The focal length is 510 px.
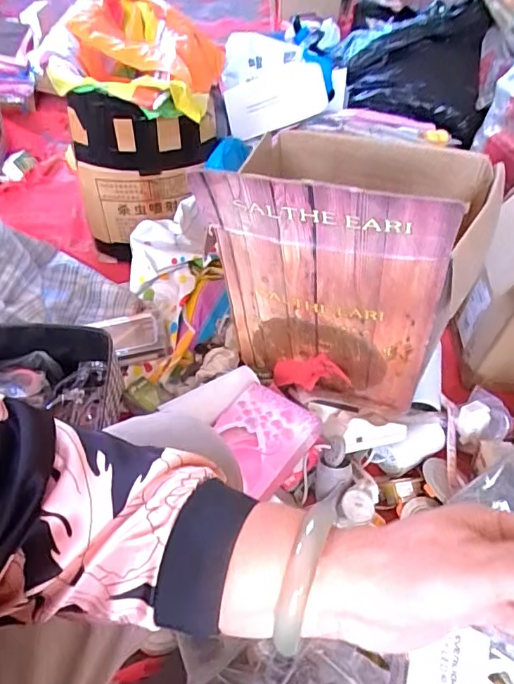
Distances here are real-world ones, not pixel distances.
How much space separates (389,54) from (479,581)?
1482 millimetres

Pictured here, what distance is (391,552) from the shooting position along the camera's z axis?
23.8 cm

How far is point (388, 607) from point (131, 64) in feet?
4.052

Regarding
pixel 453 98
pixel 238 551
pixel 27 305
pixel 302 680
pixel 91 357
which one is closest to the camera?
pixel 238 551

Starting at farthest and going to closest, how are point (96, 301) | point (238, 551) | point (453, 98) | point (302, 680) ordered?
point (453, 98), point (96, 301), point (302, 680), point (238, 551)

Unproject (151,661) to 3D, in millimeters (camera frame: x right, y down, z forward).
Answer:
(-140, 425, 666)

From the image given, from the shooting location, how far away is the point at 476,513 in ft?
0.829

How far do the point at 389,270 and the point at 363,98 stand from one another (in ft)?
3.222

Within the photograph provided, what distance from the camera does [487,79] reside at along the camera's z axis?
136.8 cm

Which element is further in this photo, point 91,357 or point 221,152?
point 221,152

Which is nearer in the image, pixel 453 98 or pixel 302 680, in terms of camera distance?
pixel 302 680

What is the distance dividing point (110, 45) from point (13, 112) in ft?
2.837

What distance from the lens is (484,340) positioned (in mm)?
936

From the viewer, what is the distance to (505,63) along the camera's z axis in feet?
4.321

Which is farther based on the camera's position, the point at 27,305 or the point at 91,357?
the point at 27,305

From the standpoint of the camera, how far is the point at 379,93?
1.372 meters

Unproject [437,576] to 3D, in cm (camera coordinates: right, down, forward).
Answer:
(8.0, 10.3, 22.7)

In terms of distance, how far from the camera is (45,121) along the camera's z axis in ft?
5.444

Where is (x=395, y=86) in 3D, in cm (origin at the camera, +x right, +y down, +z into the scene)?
(37.8, -70.1, 141.2)

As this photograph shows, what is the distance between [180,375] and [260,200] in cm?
46.7

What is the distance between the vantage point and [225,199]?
61.3 cm

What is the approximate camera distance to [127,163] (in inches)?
41.20

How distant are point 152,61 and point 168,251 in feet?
1.325
